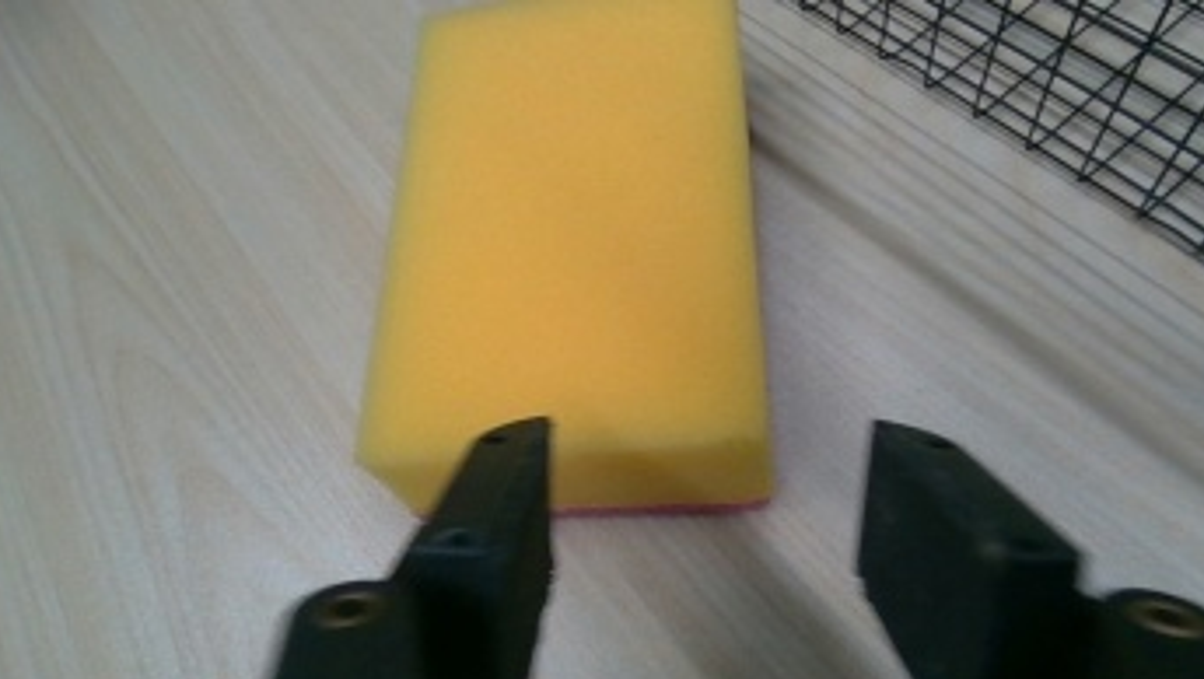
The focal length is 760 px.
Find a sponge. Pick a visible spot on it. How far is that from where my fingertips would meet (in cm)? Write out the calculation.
Where the fingertips would meet: at (692, 464), depth ≈ 11.2 cm
Sponge: at (575, 246), depth ≈ 13.6 cm
Forward = object depth − fingertip depth = 13.6 − 11.2 = 2.4 cm
Right of the fingertips ≈ -1.9 cm
Down from the fingertips ≈ -3.7 cm
Total distance = √(forward² + right² + down²) = √(2.4² + (-1.9)² + (-3.7)²) = 4.8 cm
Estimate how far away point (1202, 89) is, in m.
0.16
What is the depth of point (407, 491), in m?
0.13
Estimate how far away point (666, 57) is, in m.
0.15
